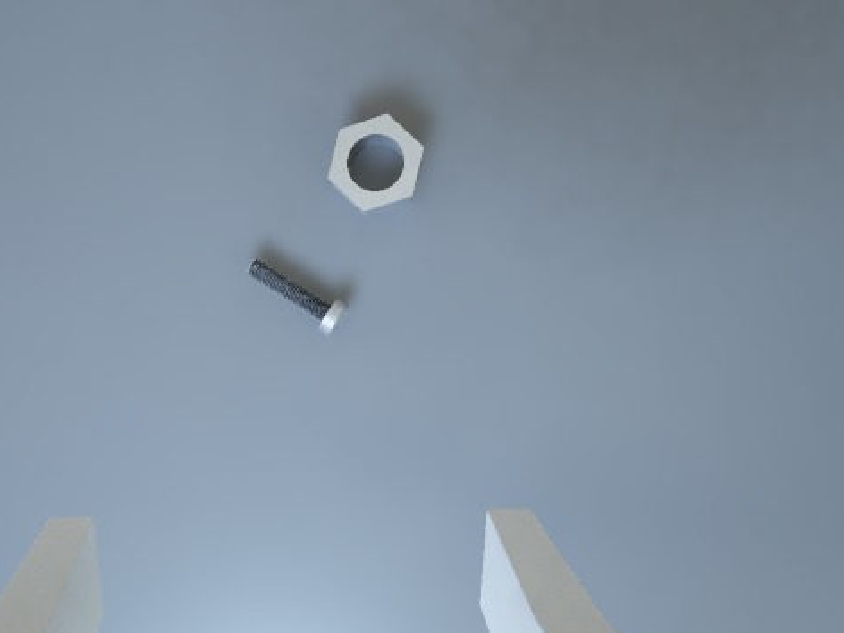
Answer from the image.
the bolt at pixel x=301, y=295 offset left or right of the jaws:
right by 0.004 metres
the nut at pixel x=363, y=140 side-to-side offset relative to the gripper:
right by 0.023 metres
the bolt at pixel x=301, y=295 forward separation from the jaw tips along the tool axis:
0.120 metres
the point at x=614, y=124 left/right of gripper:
right
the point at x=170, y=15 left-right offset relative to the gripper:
left by 0.038 metres
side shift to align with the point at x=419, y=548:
right by 0.040 metres
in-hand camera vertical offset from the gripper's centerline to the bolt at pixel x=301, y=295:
up by 0.011 metres
